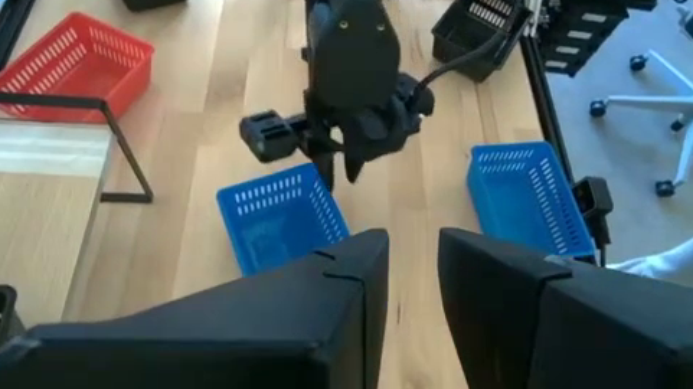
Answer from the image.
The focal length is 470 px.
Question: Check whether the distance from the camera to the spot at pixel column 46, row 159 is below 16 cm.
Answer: no

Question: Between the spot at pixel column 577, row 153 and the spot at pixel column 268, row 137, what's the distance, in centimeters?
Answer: 154.2 cm

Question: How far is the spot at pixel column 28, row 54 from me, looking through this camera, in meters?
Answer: 0.529 m

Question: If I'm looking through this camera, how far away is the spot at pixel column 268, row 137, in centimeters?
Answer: 40.6 cm

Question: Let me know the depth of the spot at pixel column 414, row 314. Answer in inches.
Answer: 20.7 in

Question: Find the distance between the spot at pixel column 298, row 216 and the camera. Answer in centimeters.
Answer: 55.7 cm

